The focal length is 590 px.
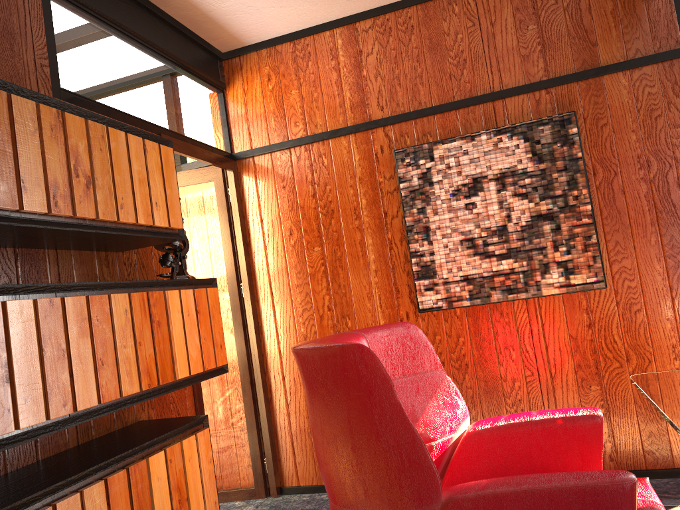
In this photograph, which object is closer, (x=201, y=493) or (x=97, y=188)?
(x=97, y=188)

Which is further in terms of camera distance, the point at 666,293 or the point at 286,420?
the point at 286,420

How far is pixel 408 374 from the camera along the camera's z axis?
1678 mm

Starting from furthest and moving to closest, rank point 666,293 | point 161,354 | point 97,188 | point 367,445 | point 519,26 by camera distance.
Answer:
point 519,26
point 666,293
point 161,354
point 97,188
point 367,445

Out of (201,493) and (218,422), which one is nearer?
(201,493)

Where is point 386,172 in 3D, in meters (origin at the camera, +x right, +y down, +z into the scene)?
(0.25, -0.44, 3.19)

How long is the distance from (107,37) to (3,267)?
1.21 metres

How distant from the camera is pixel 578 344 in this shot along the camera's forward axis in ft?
9.44

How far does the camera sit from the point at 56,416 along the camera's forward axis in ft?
4.95

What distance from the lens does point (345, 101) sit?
3.27 meters

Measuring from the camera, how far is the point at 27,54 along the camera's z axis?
2045mm

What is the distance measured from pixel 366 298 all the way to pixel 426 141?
901 millimetres

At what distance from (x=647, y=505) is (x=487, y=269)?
65.4 inches

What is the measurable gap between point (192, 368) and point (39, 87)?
113 centimetres

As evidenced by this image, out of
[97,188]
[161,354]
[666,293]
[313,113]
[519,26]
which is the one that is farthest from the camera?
[313,113]

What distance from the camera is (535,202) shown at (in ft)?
9.47

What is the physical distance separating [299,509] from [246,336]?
970 mm

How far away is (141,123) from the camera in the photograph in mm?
2638

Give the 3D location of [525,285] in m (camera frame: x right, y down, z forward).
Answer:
(0.92, 0.15, 2.91)

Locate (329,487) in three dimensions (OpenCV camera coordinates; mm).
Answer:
(-24, 546, 1384)

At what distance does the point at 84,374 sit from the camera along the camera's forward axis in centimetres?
163

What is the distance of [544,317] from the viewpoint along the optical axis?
9.60ft

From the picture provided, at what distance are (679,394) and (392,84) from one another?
211 centimetres
